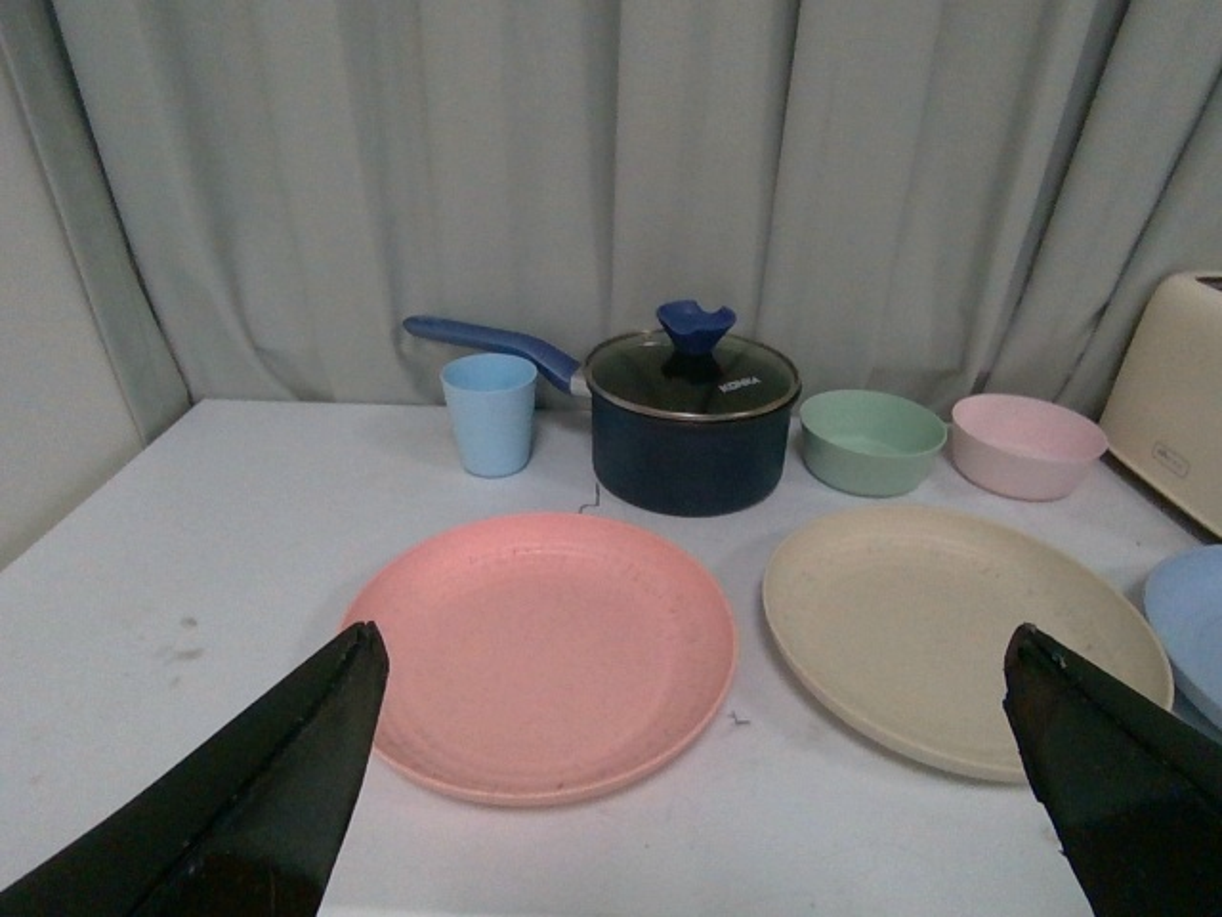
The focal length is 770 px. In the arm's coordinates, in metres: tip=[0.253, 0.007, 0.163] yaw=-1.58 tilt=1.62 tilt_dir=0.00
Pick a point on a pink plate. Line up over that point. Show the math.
Pink plate: pixel (545, 652)
Where the gripper would land: below the picture
Gap right in the picture ≈ -0.040 m
Gap up in the picture ≈ 0.272 m
Picture right, in the arm's axes = (cos(yaw), sin(yaw)) = (cos(-1.58), sin(-1.58)) = (-0.009, -1.000)
Picture up, in the arm's axes = (-sin(yaw), cos(yaw)) = (1.000, -0.009)
Move = gap right · picture right + gap up · picture up = -0.040 · (-0.009, -1.000) + 0.272 · (1.000, -0.009) = (0.272, 0.038) m
New position = tip + move = (0.253, 0.007) + (0.272, 0.038) = (0.525, 0.045) m
Distance to move = √(0.272² + 0.038²) = 0.275 m
Lined up to begin with (within 0.02 m)? 0.275 ≥ 0.02, so no
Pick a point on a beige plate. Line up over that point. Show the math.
Beige plate: pixel (955, 633)
Where the gripper would land: below the picture
Gap right in the picture ≈ 0.212 m
Gap up in the picture ≈ 0.289 m
Picture right, in the arm's axes = (cos(yaw), sin(yaw)) = (cos(-1.58), sin(-1.58)) = (-0.009, -1.000)
Picture up, in the arm's axes = (-sin(yaw), cos(yaw)) = (1.000, -0.009)
Move = gap right · picture right + gap up · picture up = 0.212 · (-0.009, -1.000) + 0.289 · (1.000, -0.009) = (0.287, -0.215) m
New position = tip + move = (0.253, 0.007) + (0.287, -0.215) = (0.540, -0.208) m
Distance to move = √(0.287² + (-0.215)²) = 0.359 m
Lined up to begin with (within 0.02 m)? 0.359 ≥ 0.02, so no
